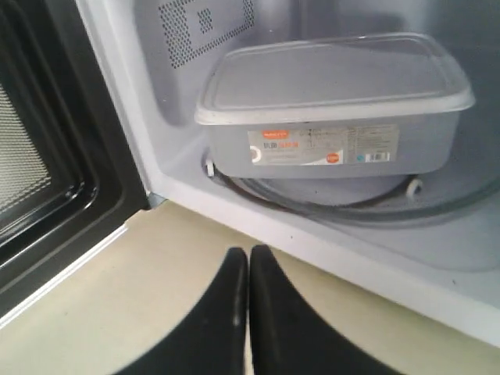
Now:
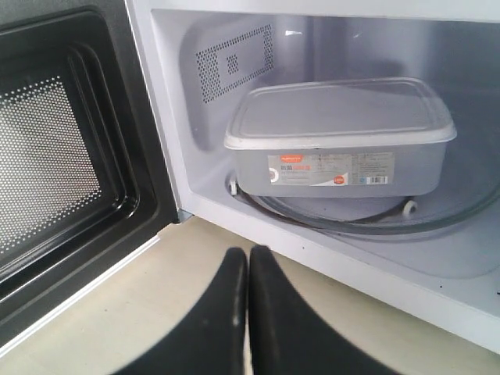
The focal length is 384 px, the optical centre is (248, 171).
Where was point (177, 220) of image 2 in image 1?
[148, 206]
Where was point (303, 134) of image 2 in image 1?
[289, 105]
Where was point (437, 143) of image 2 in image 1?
[450, 112]
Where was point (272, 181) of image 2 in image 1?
[253, 161]
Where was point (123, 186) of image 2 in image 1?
[77, 172]
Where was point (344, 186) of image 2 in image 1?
[339, 165]
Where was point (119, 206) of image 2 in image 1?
[74, 195]
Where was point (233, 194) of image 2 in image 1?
[211, 176]
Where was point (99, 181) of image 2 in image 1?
[46, 167]
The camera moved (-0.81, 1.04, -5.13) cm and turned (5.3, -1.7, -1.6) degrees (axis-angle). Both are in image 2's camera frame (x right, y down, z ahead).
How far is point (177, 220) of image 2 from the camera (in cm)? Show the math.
Match in image 1: (148, 206)
Lens distortion: small
Corrected for the turn = (148, 206) rotated by (-5.3, 1.7, 1.6) degrees = (157, 239)
Parallax in x = 157 - 177 = -20 px
Pixels from centre = 157 - 248 = -91 px
Depth = (focal length × move right - pixels from centre × move ahead) / parallax = (384 × (-0.81) - (-91) × (-5.13)) / (-20) = (-311.04 - 466.83) / (-20) = -777.87 / (-20) = 38.9 cm
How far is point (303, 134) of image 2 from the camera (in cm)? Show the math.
Match in image 1: (289, 105)
Lens distortion: small
Corrected for the turn = (289, 105) rotated by (-5.3, 1.7, 1.6) degrees = (301, 142)
Parallax in y = 142 - 134 = 8 px, too small to triangulate
Estimated depth ≈ 31.7 cm
